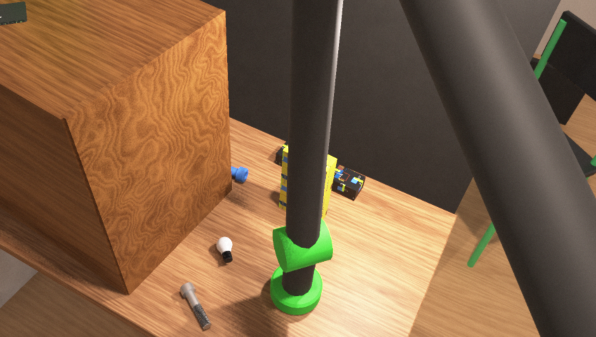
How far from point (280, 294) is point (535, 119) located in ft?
2.206

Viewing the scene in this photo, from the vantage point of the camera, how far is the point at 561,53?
1857 millimetres

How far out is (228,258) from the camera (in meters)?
0.936

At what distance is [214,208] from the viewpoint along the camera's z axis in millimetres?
1036

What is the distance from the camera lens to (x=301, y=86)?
0.581 meters

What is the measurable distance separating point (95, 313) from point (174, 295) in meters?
1.091

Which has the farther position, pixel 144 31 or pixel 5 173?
pixel 5 173

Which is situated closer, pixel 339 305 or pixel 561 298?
pixel 561 298

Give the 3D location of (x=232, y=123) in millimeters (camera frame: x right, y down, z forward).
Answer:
(-155, -105, 1205)

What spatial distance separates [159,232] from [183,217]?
0.066 meters

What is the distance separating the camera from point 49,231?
0.912m

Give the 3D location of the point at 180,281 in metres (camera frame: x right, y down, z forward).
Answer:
(-0.212, 0.204, 0.922)

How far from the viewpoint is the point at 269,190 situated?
107.8 cm

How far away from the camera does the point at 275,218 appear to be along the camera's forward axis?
1.031m

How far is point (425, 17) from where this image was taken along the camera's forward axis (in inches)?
12.20

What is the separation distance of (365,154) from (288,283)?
2.476ft
